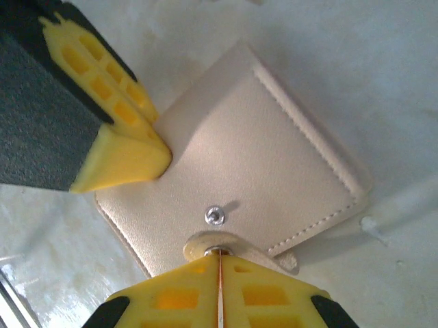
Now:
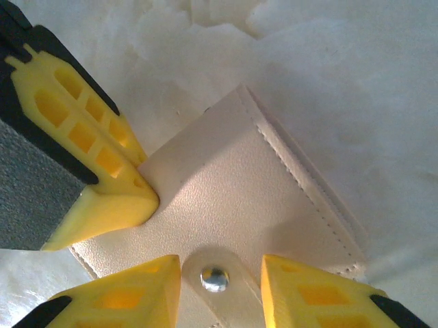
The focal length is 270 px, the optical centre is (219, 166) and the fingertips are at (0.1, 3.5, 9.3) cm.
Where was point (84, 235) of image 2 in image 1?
[106, 180]
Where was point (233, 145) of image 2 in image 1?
[233, 92]
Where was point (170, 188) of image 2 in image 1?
[180, 142]
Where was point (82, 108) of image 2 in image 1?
[102, 68]
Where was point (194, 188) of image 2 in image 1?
[201, 138]
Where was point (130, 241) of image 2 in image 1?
[147, 195]
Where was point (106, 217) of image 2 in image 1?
[122, 161]
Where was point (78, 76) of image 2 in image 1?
[100, 45]
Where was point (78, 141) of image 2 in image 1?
[97, 89]
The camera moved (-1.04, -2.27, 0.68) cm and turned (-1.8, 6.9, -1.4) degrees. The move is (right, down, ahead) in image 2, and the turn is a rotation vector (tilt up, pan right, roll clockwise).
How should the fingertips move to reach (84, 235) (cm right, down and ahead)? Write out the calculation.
Same point in image 1: (106, 180)
Lens distortion: small
With the camera's turn undone = (106, 180) rotated by (1.8, -6.9, 1.4) degrees = (65, 169)
Disparity in y = 169 - 235 = -66 px
Pixels from centre = 169 - 166 = 3 px
Depth = (focal length · move down - pixels from centre · move ahead) / disparity = (270 · (-2.27) - 3 · 0.68) / (-66) = (-612.9 - 2.04) / (-66) = -614.94 / (-66) = 9.3 cm
Right of the camera = (x - centre x) · depth / focal length = (84 - 219) · 9.3 / 270 = -4.7 cm
Down from the camera = (y - centre y) · depth / focal length = (235 - 166) · 9.3 / 270 = 2.4 cm
From the fingertips = (right, down, depth) - fingertips = (-4.7, 2.4, 9.3) - (0.1, 3.5, 9.3) = (-4.8, -1.1, 0.0) cm
Between the fingers? maybe
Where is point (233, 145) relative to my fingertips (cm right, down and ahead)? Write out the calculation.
Same point in image 1: (233, 92)
Lens distortion: small
With the camera's turn undone = (233, 92) rotated by (1.8, -6.9, 1.4) degrees = (202, 83)
Disparity in y = 83 - 145 = -62 px
Pixels from centre = 83 - 166 = -83 px
Depth = (focal length · move down - pixels from centre · move ahead) / disparity = (270 · (-2.27) - (-83) · 0.68) / (-62) = (-612.9 - (-56.44)) / (-62) = -556.46 / (-62) = 9.0 cm
Right of the camera = (x - centre x) · depth / focal length = (233 - 219) · 9.0 / 270 = 0.5 cm
Down from the camera = (y - centre y) · depth / focal length = (145 - 166) · 9.0 / 270 = -0.7 cm
From the fingertips = (right, down, depth) - fingertips = (0.5, -0.7, 9.0) - (0.1, 3.5, 9.3) = (0.4, -4.2, -0.3) cm
Between the fingers? no
